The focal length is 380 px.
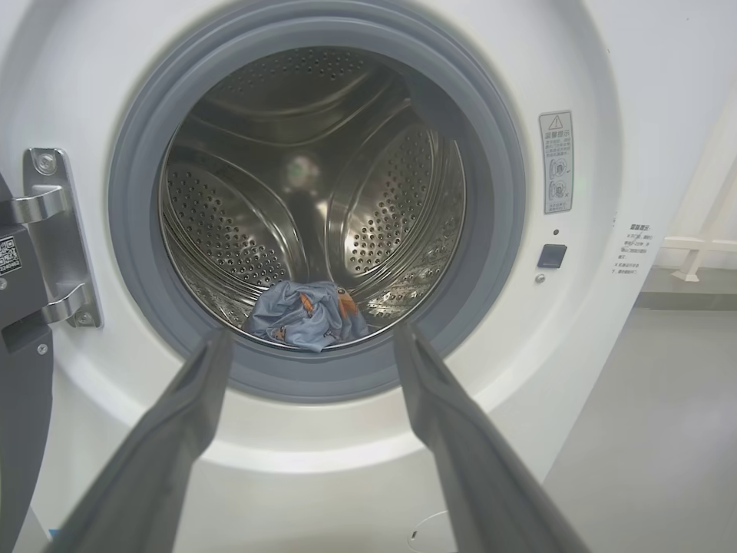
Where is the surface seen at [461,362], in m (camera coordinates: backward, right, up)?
(-0.389, 0.093, -0.088)

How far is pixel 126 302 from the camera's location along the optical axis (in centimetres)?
28.5

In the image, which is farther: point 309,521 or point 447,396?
point 309,521

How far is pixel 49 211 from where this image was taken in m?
0.225

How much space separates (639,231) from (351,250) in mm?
446

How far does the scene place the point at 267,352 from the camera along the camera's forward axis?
1.313 feet

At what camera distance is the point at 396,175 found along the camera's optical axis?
668 millimetres

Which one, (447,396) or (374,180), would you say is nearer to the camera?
(447,396)

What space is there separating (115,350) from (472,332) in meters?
0.331

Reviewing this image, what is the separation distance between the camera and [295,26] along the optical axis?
23.7 cm

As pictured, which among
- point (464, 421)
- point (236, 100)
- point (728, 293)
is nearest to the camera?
point (464, 421)

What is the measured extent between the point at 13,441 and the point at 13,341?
0.217 ft

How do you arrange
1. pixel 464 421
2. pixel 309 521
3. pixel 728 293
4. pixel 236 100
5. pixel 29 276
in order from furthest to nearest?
pixel 728 293
pixel 236 100
pixel 309 521
pixel 29 276
pixel 464 421

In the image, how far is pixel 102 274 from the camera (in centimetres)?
27.1

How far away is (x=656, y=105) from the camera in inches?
11.82

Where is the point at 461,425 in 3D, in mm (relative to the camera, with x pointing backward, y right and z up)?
(-70, 17, -27)

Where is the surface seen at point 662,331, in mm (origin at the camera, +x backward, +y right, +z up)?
(-1315, 969, -183)

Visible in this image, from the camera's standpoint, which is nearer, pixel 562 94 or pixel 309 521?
pixel 562 94

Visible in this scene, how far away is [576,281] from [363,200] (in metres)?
0.389

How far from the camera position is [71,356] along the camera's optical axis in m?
0.282

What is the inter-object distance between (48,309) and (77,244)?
0.052 metres

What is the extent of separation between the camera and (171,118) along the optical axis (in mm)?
240

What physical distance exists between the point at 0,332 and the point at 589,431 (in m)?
0.983
